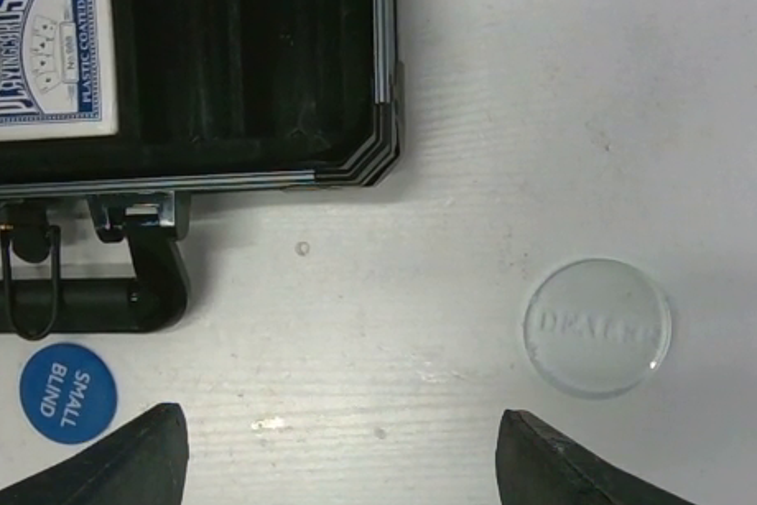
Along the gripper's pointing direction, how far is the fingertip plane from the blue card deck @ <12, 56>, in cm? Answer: The approach depth from the fingertips to the blue card deck @ <12, 56> is about 19.1 cm.
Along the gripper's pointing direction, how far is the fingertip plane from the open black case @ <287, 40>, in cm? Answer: The approach depth from the fingertips to the open black case @ <287, 40> is about 18.5 cm.
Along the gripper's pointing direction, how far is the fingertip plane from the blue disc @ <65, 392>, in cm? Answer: The approach depth from the fingertips to the blue disc @ <65, 392> is about 11.4 cm.
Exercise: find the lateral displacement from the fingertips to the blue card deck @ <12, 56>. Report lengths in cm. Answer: Centering the tool tip on the blue card deck @ <12, 56> calls for a sideways translation of 13.6 cm to the left.
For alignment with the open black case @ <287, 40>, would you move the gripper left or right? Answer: Measured against the claw, the open black case @ <287, 40> lies left.
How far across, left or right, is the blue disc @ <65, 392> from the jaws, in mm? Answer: In the left-right direction, the blue disc @ <65, 392> is displaced from the claw by 133 mm to the left.
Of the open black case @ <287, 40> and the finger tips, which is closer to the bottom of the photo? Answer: The finger tips are nearer the bottom of the photo than the open black case @ <287, 40>.
